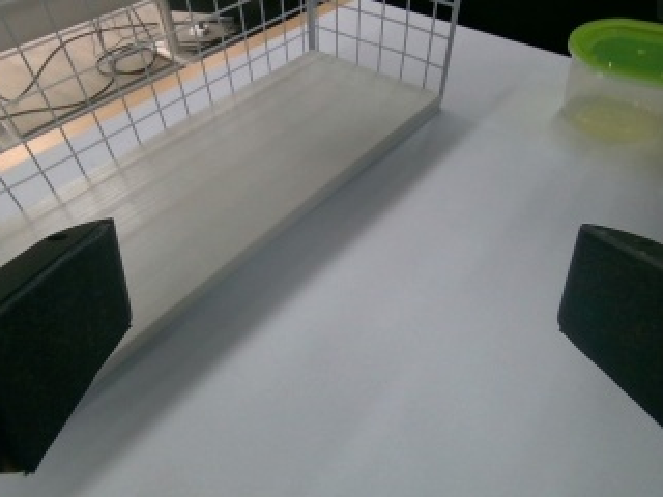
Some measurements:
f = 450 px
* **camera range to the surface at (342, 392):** 0.235 meters.
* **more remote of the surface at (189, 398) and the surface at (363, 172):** The surface at (363, 172).
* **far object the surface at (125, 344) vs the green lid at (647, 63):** The green lid at (647, 63).
